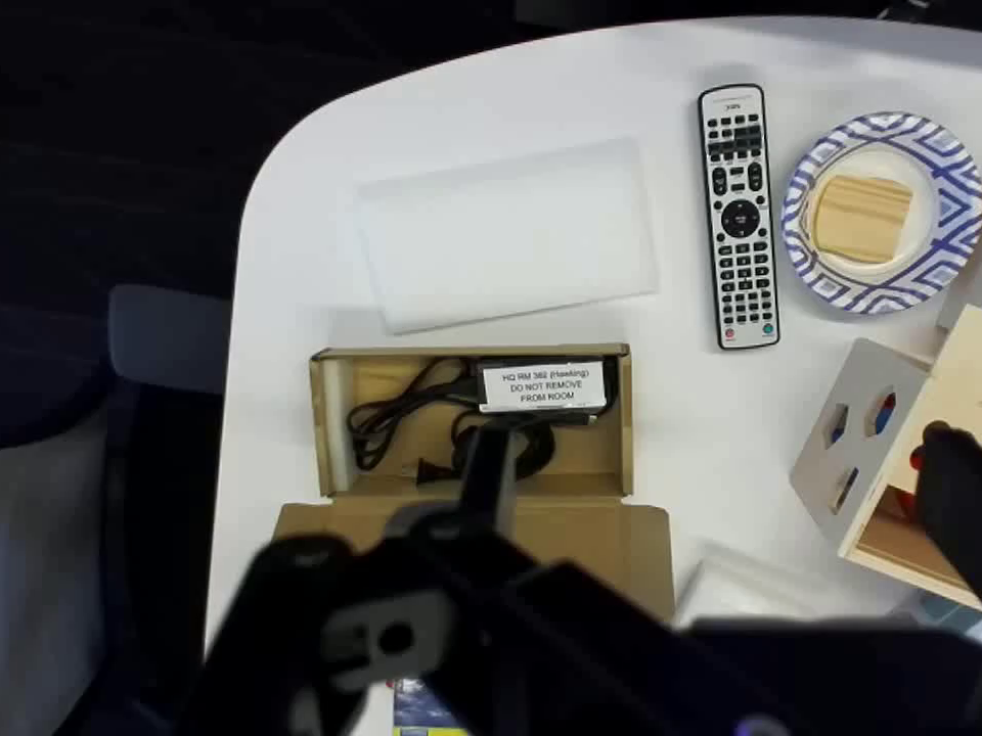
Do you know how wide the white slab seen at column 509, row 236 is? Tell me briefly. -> Somewhere near 12.7 centimetres.
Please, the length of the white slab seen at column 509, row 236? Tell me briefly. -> Estimated 24.8 centimetres.
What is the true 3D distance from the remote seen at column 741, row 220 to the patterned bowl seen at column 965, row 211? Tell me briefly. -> Roughly 16.7 centimetres.
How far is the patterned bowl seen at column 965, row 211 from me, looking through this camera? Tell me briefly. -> About 57.1 centimetres from the camera.
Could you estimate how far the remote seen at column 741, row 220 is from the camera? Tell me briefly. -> 59.0 centimetres or so.
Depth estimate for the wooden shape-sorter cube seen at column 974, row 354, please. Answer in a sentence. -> I'd say 49.7 centimetres.
